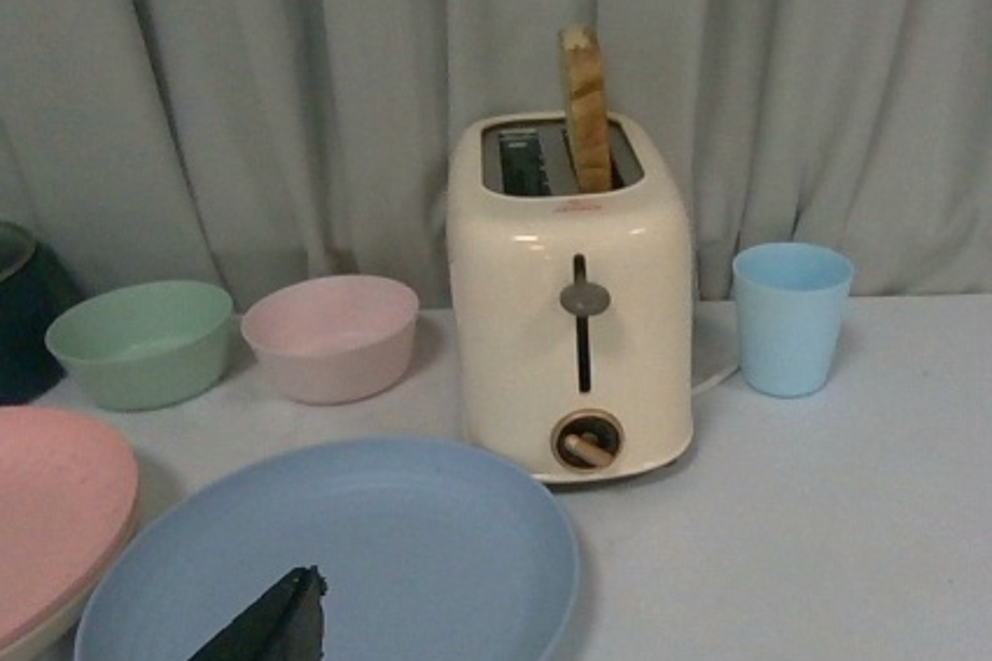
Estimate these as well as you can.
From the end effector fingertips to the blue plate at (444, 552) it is 397 millimeters.
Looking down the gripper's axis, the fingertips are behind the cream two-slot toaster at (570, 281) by 345 millimeters.
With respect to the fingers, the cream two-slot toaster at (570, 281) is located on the left.
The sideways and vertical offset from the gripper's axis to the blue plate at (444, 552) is 84 millimeters to the left and 256 millimeters down.
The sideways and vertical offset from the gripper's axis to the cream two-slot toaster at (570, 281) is 19 millimeters to the left and 126 millimeters down.
